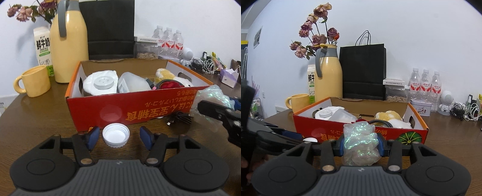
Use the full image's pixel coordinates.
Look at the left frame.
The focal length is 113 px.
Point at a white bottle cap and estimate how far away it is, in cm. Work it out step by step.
Pixel: (115, 135)
Endpoints: (102, 135), (129, 135)
Span in the image = 129 − 102 = 27 px
Physical span ≈ 4.0 cm
Distance = focal length × physical span ÷ span in the image = 113 × 4.0 ÷ 27 = 16.7 cm
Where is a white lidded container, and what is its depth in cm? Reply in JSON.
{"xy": [102, 84], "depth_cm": 21.1}
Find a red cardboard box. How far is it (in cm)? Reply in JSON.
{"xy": [135, 107], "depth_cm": 17.4}
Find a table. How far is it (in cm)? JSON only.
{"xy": [37, 120], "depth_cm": 19.8}
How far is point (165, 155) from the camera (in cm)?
14.1
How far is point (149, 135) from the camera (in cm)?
10.8
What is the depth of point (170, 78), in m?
0.27
